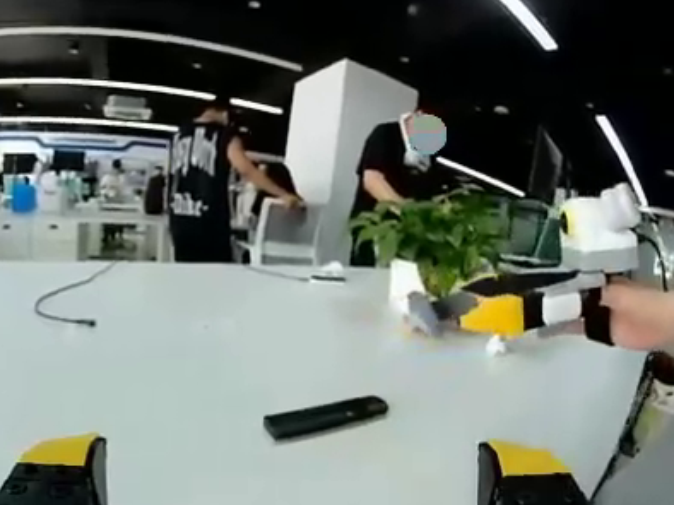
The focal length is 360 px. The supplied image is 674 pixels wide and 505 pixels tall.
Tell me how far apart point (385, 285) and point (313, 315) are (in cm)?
49.7

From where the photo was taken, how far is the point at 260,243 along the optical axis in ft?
7.569

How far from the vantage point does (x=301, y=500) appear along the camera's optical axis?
0.239 m

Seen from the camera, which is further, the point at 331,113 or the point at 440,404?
the point at 331,113

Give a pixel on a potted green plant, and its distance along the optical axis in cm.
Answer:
(442, 250), 79.8 cm

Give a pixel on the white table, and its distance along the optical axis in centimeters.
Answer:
(158, 353), 45.1 centimeters

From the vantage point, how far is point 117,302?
0.614m

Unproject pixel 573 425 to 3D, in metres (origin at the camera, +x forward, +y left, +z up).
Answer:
(0.379, -0.340, -0.233)

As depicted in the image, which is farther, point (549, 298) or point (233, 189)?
point (233, 189)

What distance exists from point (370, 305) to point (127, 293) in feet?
1.930

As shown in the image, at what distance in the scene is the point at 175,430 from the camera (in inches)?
11.62

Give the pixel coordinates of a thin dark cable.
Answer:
(40, 312)

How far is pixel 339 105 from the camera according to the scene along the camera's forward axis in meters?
3.339

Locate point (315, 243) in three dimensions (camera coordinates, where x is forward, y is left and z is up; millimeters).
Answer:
(2447, 145, 57)

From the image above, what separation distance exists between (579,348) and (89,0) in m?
4.010

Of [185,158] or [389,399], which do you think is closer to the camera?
[389,399]

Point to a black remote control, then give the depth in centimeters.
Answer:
(324, 418), 35.6 centimeters

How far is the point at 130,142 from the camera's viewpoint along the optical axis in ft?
15.148

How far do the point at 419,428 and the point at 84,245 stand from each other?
109.37 inches

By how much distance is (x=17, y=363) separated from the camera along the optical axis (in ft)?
0.999

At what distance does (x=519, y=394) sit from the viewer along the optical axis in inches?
18.75
